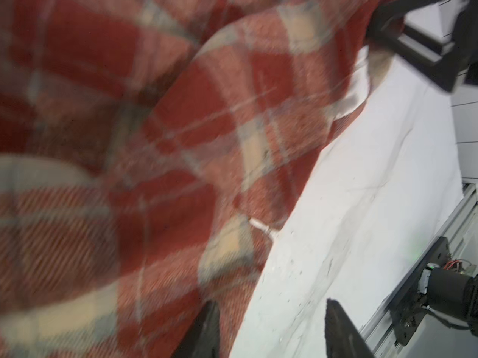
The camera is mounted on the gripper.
Question: Before approaching the plaid cloth seen at (119, 82), how far must I move horizontally and vertically to be lined up in centimeters? Don't use digits.
Answer: left: nine centimetres, up: six centimetres

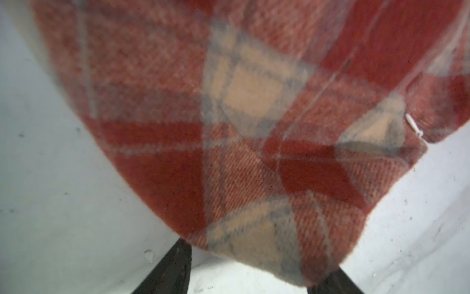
Question: Before approaching the plaid cloth seen at (242, 105), how far must I move horizontally and vertically to be lined up in centimeters? Don't use digits.
Answer: right: zero centimetres, up: seven centimetres

